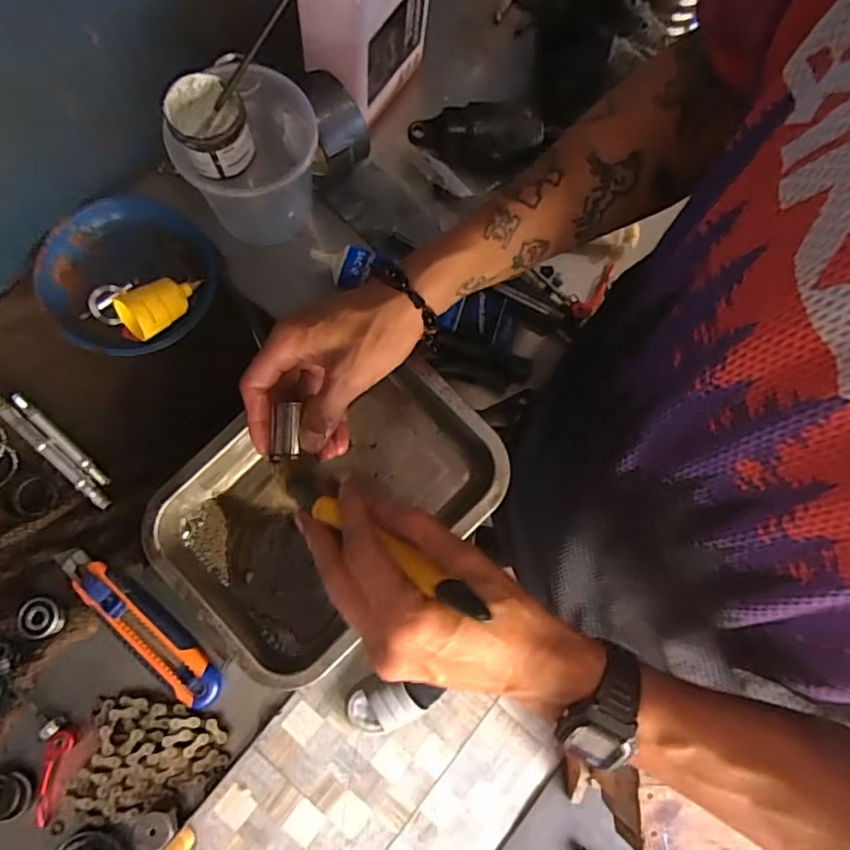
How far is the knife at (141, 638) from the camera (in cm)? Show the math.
Opposite edges: (70, 550), (216, 700)
True size across the line of sight ≈ 15.9 cm
Size in pixels = sqrt((216 - 70)^2 + (700 - 550)^2) = 209 px
Focal length ≈ 570 px
Distance = focal length * true size / size in pixels = 570 * 15.9 / 209 = 43.4 cm
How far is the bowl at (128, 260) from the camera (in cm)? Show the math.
Opposite edges: (33, 275), (219, 275)
True size across the line of sight ≈ 16.0 cm
Size in pixels = 219 - 33 = 186 px
Distance = focal length * true size / size in pixels = 570 * 16.0 / 186 = 49.0 cm
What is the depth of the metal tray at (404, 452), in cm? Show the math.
Opposite edges: (204, 622), (451, 385)
True size across the line of sight ≈ 26.6 cm
Size in pixels = sqrt((451 - 204)^2 + (622 - 385)^2) = 342 px
Distance = focal length * true size / size in pixels = 570 * 26.6 / 342 = 44.3 cm
